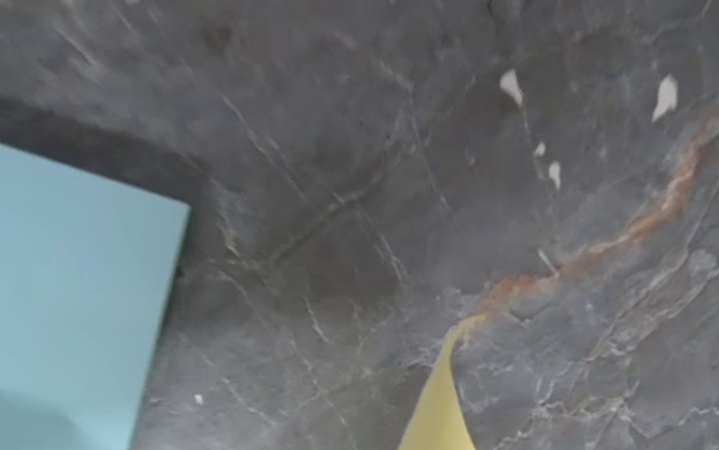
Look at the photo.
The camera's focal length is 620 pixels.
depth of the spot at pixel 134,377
Estimated at 13.8 centimetres.

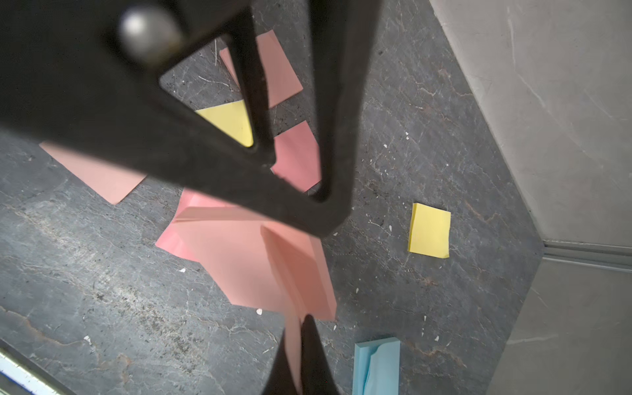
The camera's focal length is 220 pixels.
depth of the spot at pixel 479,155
Estimated at 45.5 centimetres.

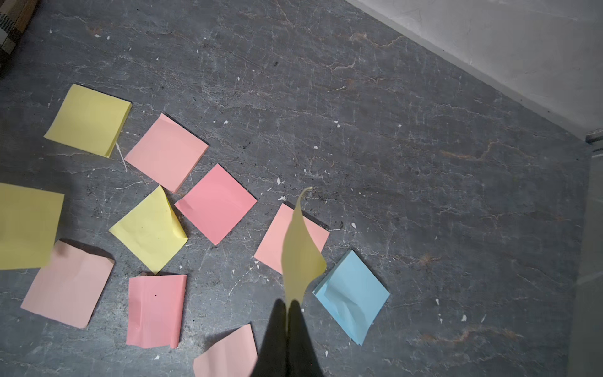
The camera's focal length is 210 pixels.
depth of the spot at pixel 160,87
Estimated at 30.0 centimetres.

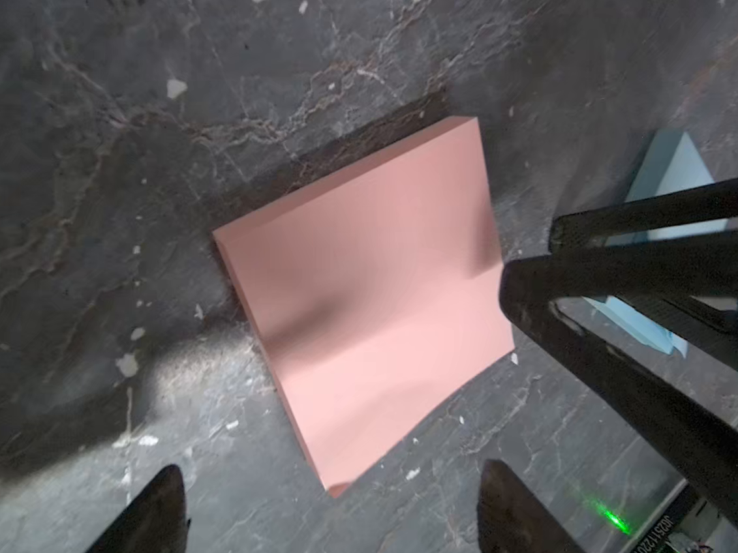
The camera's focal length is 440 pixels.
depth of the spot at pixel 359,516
Estimated at 15.7 centimetres.

